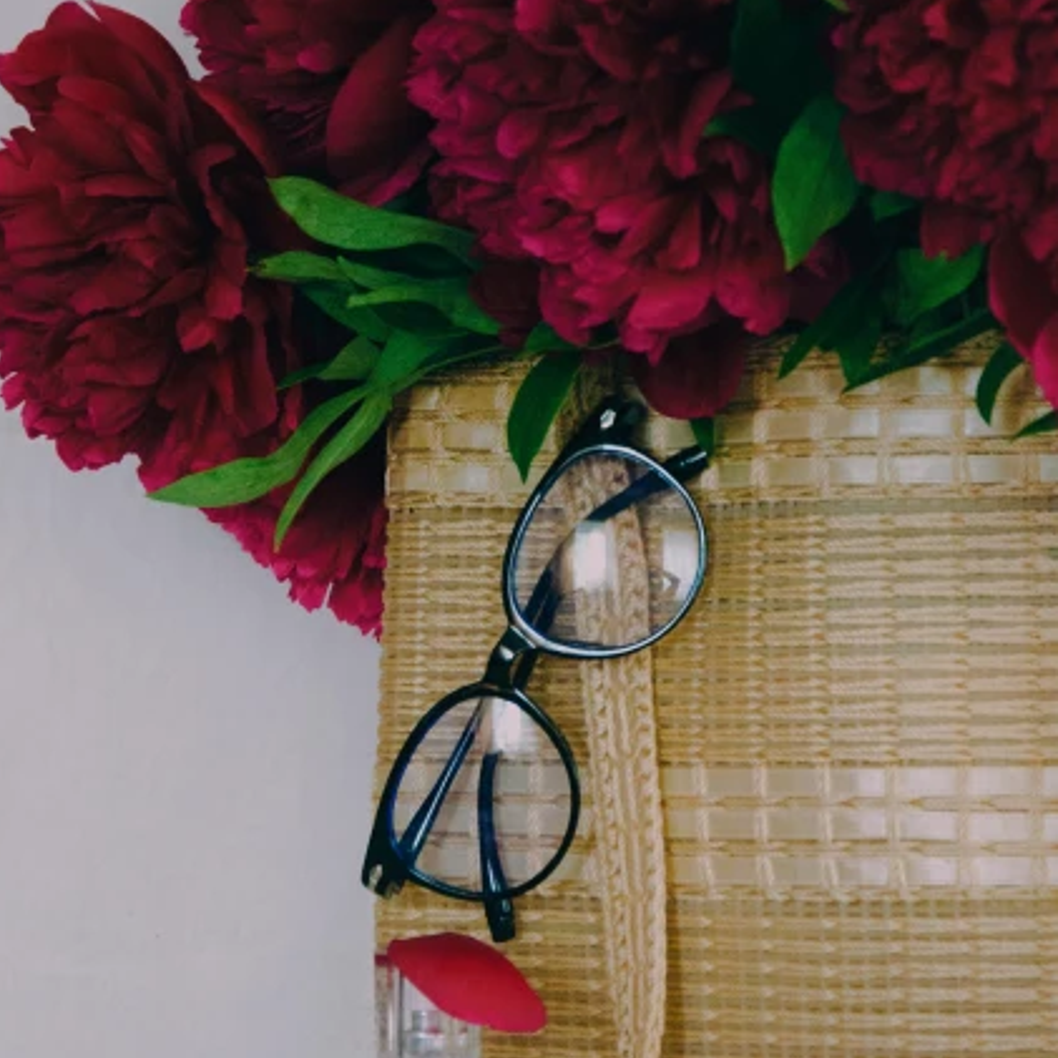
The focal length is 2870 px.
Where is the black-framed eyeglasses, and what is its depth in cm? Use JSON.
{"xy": [559, 606], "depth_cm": 76.3}
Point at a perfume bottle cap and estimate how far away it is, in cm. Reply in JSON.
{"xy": [420, 1034], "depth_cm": 74.7}
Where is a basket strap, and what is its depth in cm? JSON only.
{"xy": [637, 943], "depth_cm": 74.6}
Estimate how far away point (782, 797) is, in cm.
74.2
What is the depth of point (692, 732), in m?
0.753
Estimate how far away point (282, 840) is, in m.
0.921
